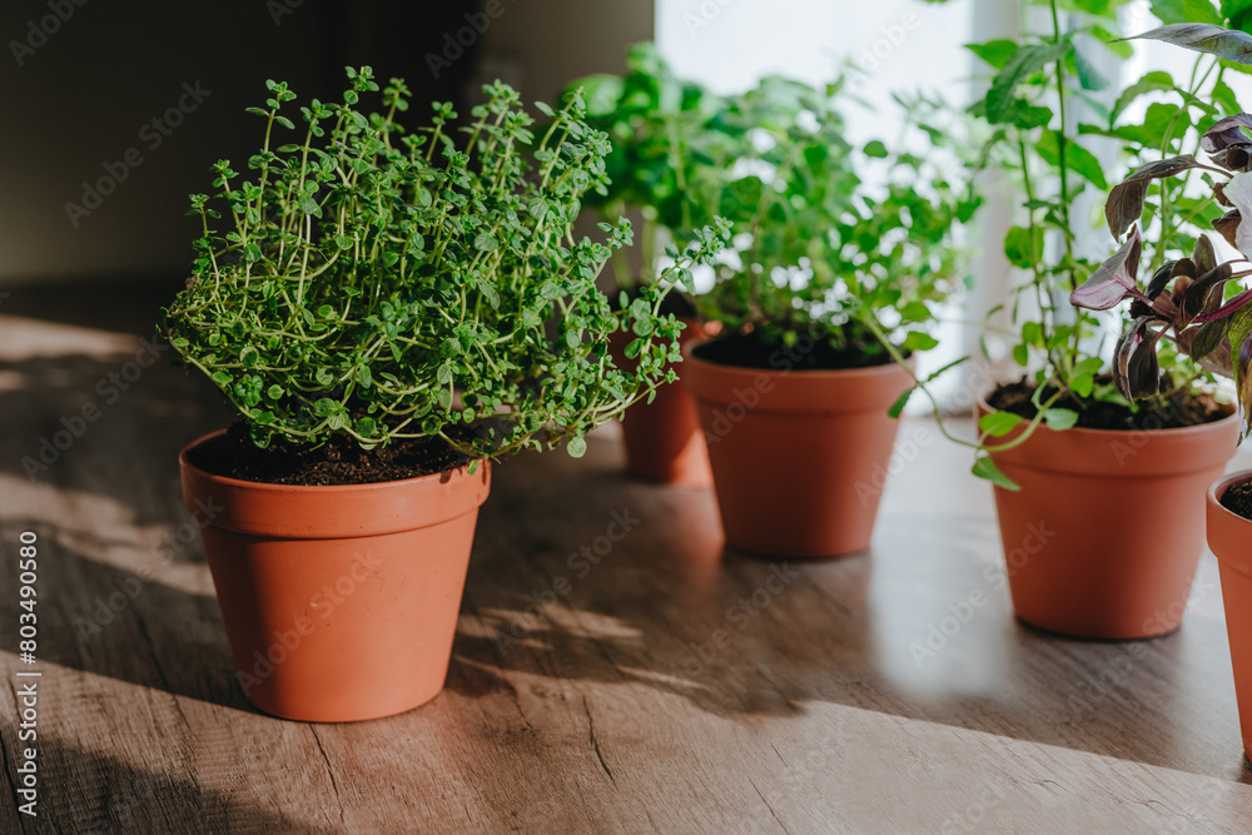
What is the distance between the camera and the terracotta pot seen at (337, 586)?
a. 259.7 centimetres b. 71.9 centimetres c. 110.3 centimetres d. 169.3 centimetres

b

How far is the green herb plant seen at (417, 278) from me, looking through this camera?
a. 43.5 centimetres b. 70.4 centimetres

b

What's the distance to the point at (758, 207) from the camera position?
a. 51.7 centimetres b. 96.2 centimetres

b

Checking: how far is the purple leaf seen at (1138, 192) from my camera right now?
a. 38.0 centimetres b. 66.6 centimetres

b

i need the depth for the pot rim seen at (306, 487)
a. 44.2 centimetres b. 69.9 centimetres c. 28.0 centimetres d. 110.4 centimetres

b

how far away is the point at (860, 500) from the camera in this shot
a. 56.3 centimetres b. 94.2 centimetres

b

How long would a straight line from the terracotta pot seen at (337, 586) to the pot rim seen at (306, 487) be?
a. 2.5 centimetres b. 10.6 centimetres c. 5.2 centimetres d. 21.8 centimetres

c

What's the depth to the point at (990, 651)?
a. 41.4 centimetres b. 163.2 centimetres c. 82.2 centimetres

c

